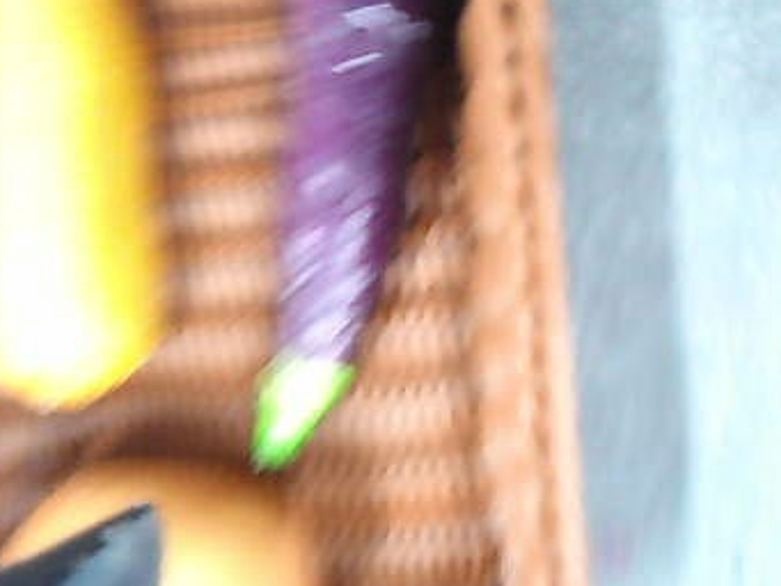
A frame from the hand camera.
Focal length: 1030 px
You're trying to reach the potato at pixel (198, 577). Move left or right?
The potato at pixel (198, 577)? left.
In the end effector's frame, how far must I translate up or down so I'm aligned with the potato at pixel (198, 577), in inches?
The gripper's vertical error to the potato at pixel (198, 577), expressed in its own frame, is 3.3 in down.
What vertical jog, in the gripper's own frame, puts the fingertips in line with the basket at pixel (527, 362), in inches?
The up/down offset of the basket at pixel (527, 362) from the tool axis, in the gripper's frame, is 0.9 in down.
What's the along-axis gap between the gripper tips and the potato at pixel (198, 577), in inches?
Roughly 4.4 in.
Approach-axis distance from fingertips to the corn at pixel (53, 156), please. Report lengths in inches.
Roughly 6.1 in ahead of the tips.
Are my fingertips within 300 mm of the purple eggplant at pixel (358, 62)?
yep
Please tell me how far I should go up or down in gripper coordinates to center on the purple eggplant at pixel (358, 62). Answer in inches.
The up/down offset of the purple eggplant at pixel (358, 62) from the tool axis, in the tool frame, is 1.7 in up.
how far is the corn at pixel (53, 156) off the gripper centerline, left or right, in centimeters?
12.5 cm left to line up with the corn at pixel (53, 156).
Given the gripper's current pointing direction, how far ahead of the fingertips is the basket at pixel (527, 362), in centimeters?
I'd say 11.2 cm.
